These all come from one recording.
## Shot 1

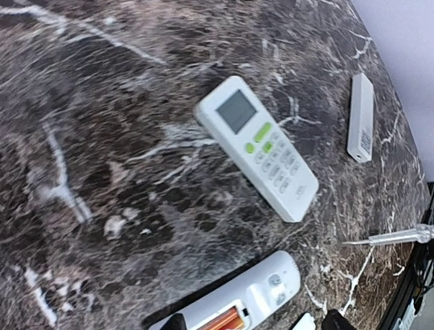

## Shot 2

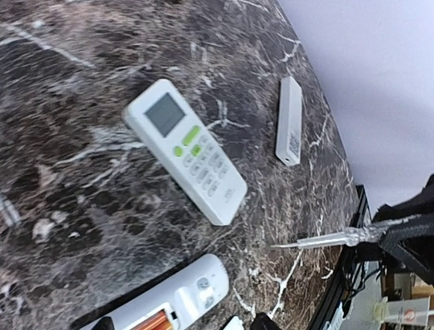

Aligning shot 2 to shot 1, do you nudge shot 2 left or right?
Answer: right
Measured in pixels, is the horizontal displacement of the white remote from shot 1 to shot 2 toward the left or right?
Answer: left
